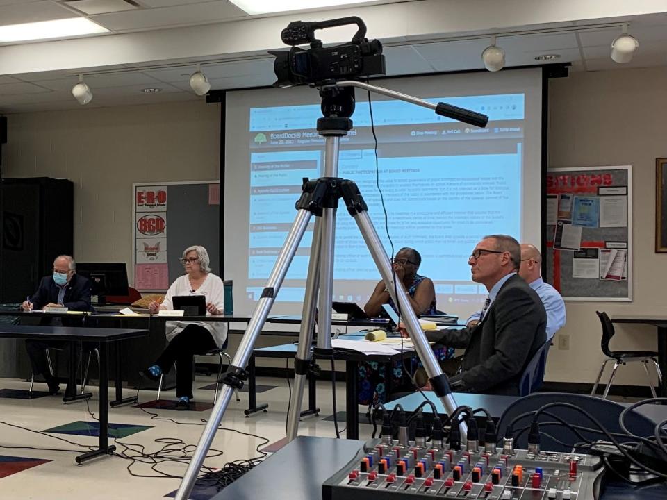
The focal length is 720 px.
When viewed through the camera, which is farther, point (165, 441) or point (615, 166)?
point (615, 166)

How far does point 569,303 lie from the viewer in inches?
242

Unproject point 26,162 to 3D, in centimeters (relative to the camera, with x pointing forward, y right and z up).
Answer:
(807, -344, 98)

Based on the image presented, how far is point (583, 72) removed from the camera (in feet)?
20.1

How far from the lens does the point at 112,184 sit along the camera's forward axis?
7746 mm

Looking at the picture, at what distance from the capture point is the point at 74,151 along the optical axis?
7.91m

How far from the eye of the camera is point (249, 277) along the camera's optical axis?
6859 mm

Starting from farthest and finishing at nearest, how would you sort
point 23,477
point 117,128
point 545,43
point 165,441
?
point 117,128 > point 545,43 > point 165,441 > point 23,477

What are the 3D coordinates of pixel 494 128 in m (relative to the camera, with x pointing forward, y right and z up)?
(6.08, 1.36, 1.02)

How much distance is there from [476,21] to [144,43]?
8.93 feet

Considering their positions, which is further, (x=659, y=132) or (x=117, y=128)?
(x=117, y=128)

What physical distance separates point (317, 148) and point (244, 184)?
798 millimetres

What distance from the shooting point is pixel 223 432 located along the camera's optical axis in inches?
175

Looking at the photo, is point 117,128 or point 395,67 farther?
point 117,128

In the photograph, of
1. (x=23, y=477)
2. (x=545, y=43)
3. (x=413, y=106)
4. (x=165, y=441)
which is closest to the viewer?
(x=23, y=477)

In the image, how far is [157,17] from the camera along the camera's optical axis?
18.1 feet

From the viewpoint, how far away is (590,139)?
20.0 ft

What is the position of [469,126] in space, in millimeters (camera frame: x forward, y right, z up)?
(6148, 1159, 1052)

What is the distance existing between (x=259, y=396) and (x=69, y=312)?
1.64 metres

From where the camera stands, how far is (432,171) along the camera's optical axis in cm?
629

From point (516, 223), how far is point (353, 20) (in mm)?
4556

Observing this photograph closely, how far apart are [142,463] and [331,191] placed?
251 cm

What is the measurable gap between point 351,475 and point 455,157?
5.59 m
